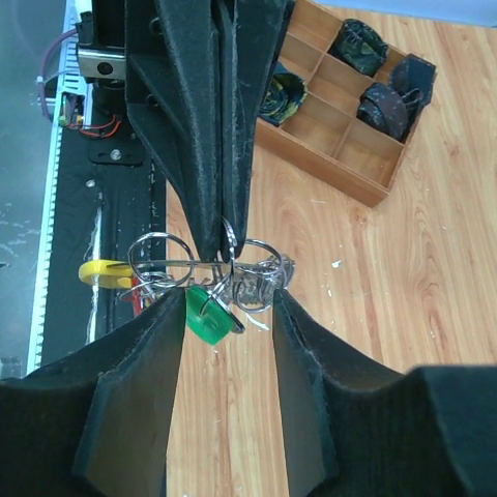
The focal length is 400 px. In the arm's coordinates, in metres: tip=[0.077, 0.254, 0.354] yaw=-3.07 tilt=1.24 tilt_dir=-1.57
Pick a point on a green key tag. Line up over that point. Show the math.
Green key tag: at (212, 325)
Going straight down, the gripper lands at: (227, 298)
Error right in the picture ≈ -0.006 m
Error up in the picture ≈ -0.011 m
Picture right, in the arm's axes = (cos(yaw), sin(yaw)) = (cos(-3.07), sin(-3.07)) = (-0.997, -0.072)
Picture up, in the arm's axes = (-sin(yaw), cos(yaw)) = (0.072, -0.997)
Move = error right × picture right + error up × picture up = -0.006 × (-0.997, -0.072) + (-0.011) × (0.072, -0.997) = (0.005, 0.011) m
Target = tip + move = (0.077, 0.254) + (0.005, 0.011) = (0.082, 0.265) m
Distance to move = √(0.005² + 0.011²) = 0.012 m
Lined up before the move (within 0.02 m)? 0.012 < 0.02, so yes
